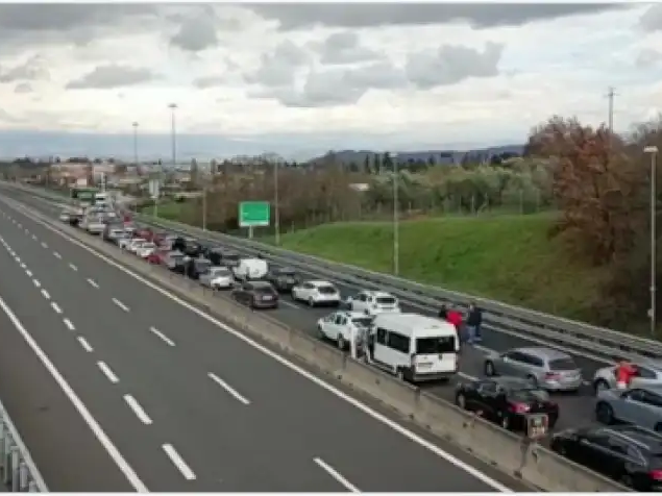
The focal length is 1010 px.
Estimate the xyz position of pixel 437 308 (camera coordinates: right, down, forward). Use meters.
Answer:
(4.13, 2.37, 39.01)

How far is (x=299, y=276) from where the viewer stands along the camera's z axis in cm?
4761

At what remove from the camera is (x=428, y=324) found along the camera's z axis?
25.4m

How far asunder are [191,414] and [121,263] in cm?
3555

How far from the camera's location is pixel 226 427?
21367mm

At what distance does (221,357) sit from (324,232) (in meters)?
46.5

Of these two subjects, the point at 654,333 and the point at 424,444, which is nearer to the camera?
the point at 424,444

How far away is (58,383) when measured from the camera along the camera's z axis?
85.2 ft

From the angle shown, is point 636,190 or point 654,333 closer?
point 654,333

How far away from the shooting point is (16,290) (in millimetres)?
45073

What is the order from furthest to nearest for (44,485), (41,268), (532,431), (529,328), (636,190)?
(41,268), (636,190), (529,328), (532,431), (44,485)

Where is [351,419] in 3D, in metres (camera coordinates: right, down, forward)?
(0.46, 3.77, 22.15)

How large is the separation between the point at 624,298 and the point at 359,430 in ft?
70.6

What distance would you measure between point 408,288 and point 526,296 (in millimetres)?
7209

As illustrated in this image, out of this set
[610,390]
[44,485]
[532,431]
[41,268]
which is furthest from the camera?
[41,268]

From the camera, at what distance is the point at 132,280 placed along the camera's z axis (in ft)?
160

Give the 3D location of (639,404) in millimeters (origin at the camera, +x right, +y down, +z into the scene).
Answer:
(6552, 3332, 21250)

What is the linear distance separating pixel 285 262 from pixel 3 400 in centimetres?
3365

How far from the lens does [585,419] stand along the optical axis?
22.5m

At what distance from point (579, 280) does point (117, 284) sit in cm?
2167

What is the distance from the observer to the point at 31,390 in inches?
996

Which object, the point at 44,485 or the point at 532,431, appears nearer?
the point at 44,485

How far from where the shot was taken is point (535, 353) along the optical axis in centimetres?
2541
